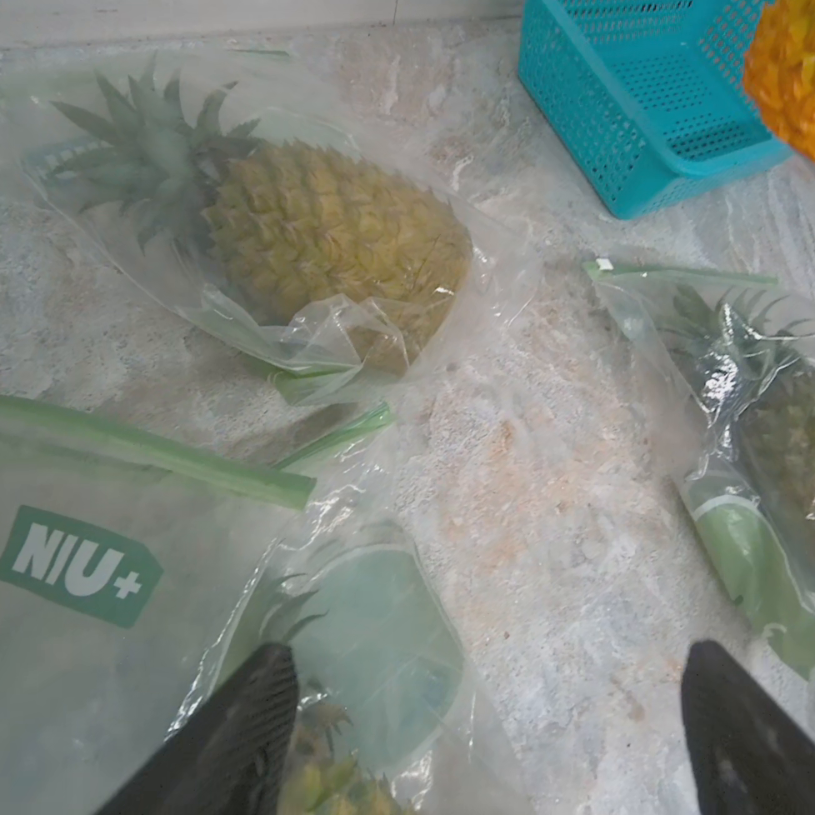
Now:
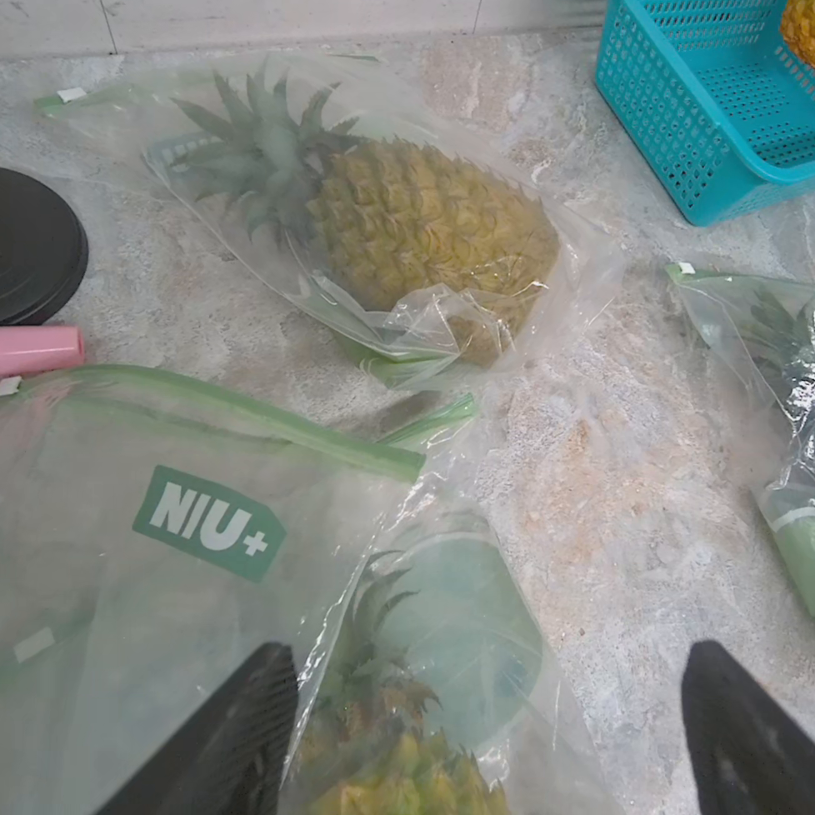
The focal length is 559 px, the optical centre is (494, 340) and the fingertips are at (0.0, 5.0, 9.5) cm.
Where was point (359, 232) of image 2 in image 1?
[257, 241]
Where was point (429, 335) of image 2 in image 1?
[330, 348]
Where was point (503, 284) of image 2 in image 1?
[409, 291]
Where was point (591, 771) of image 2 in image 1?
[505, 779]
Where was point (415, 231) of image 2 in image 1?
[315, 239]
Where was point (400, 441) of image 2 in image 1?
[306, 458]
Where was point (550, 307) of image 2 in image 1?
[463, 311]
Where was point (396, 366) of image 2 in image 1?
[297, 381]
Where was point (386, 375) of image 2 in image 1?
[288, 391]
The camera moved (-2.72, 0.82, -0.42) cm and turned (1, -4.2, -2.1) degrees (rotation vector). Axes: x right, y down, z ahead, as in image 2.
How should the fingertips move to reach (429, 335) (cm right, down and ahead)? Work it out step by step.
Same point in image 1: (330, 348)
Lens distortion: small
With the camera's turn undone = (330, 348) rotated by (-1, 4.2, 2.1) degrees = (373, 352)
Disparity in x = 373 - 429 = -56 px
Pixels from centre = 373 - 494 = -121 px
Depth = (focal length * move right - pixels from centre * move ahead) / disparity = (559 * (-2.72) - (-121) * (-0.42)) / (-56) = (-1520.48 - 50.82) / (-56) = -1571.3 / (-56) = 28.1 cm
Right of the camera = (x - centre x) * depth / focal length = (429 - 494) * 28.1 / 559 = -3.3 cm
Down from the camera = (y - centre y) * depth / focal length = (335 - 340) * 28.1 / 559 = -0.3 cm
From the fingertips = (right, down, depth) - fingertips = (-3.3, -0.3, 28.1) - (0.0, 5.0, 9.5) = (-3.3, -5.3, 18.6) cm
Between the fingers? no
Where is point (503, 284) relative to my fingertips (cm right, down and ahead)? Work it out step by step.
Same point in image 1: (409, 291)
Lens distortion: small
With the camera's turn undone = (409, 291) rotated by (-1, 4.2, 2.1) degrees = (452, 299)
Disparity in x = 452 - 503 = -51 px
Pixels from centre = 452 - 494 = -42 px
Depth = (focal length * move right - pixels from centre * move ahead) / disparity = (559 * (-2.72) - (-42) * (-0.42)) / (-51) = (-1520.48 - 17.64) / (-51) = -1538.12 / (-51) = 30.2 cm
Right of the camera ~ 0.5 cm
Down from the camera ~ -2.8 cm
From the fingertips = (right, down, depth) - fingertips = (0.5, -2.8, 30.2) - (0.0, 5.0, 9.5) = (0.5, -7.8, 20.7) cm
Between the fingers? no
